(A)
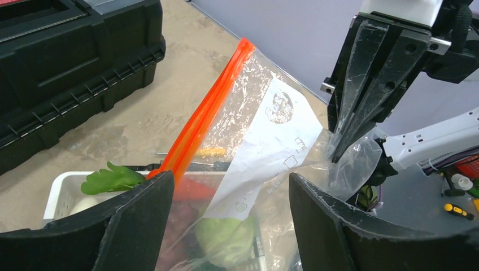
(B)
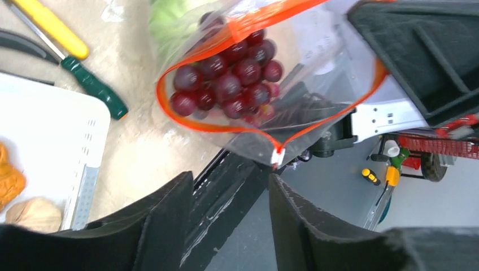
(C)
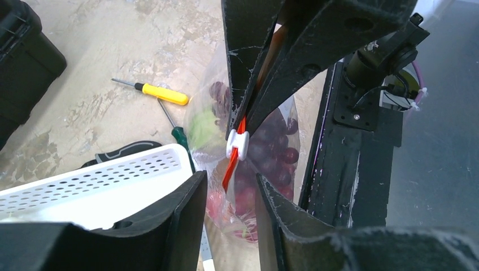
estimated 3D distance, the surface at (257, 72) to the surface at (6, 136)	49.4 cm.
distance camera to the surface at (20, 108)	40.3 cm.
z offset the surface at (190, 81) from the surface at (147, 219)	37.1 cm.
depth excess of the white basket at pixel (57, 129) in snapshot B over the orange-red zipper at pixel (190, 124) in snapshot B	5.8 cm.
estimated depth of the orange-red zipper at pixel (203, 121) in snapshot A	18.4 cm.
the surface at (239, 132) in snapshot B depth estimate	22.5 cm.
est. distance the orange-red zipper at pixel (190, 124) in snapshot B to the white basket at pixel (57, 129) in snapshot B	17.7 cm.
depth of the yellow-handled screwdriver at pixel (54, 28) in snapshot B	26.1 cm.
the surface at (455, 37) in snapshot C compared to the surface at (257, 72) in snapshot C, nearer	The surface at (257, 72) in snapshot C.
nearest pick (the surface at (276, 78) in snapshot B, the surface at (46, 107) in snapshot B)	The surface at (276, 78) in snapshot B.
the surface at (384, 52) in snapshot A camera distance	20.9 cm.
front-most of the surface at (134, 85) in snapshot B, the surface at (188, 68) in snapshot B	The surface at (188, 68) in snapshot B.
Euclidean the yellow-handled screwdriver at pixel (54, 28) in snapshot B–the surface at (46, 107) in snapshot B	8.7 cm.
